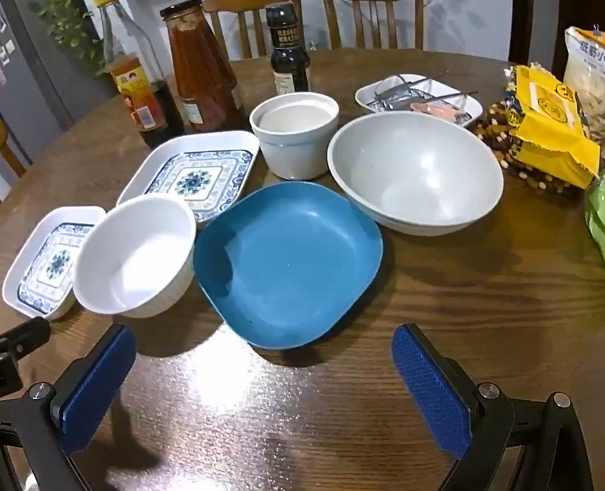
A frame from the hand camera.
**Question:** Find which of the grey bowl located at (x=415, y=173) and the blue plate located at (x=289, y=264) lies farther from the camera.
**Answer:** the grey bowl

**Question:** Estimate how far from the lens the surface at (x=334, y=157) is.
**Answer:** 23.4 centimeters

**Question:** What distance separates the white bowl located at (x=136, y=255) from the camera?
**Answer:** 25.2 centimeters

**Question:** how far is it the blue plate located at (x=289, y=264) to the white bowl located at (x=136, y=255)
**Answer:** 14.2 centimeters

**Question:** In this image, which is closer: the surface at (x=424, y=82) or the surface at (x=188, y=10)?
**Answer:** the surface at (x=188, y=10)

